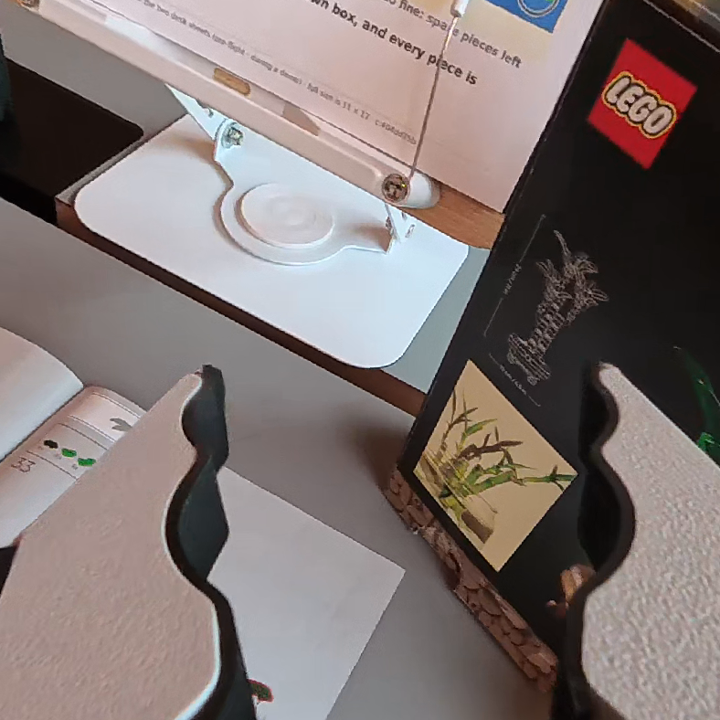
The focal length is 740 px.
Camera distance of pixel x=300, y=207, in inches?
20.0 inches

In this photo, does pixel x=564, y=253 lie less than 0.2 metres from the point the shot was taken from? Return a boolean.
false

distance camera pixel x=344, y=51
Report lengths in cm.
33.0 centimetres

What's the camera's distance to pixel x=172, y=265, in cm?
46.1 centimetres

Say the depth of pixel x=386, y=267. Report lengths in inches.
19.7 inches

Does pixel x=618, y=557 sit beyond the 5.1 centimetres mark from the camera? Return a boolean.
true

